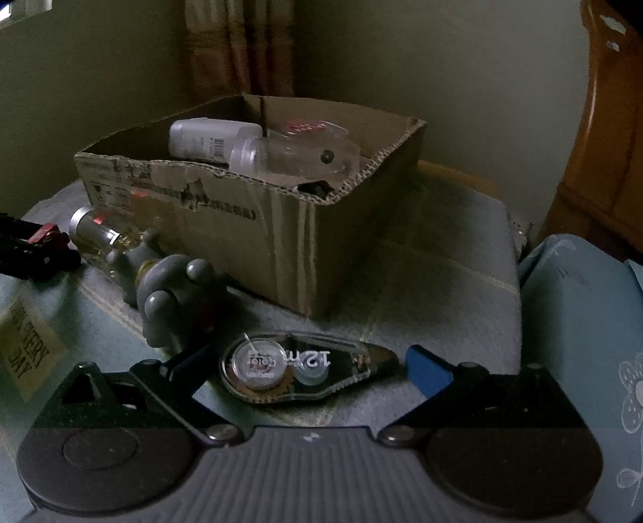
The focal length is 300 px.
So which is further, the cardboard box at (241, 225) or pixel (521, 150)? pixel (521, 150)
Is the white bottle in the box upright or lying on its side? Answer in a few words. Lying on its side
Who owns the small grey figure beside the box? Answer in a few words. Can't tell from the photo
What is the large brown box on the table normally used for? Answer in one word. Storage
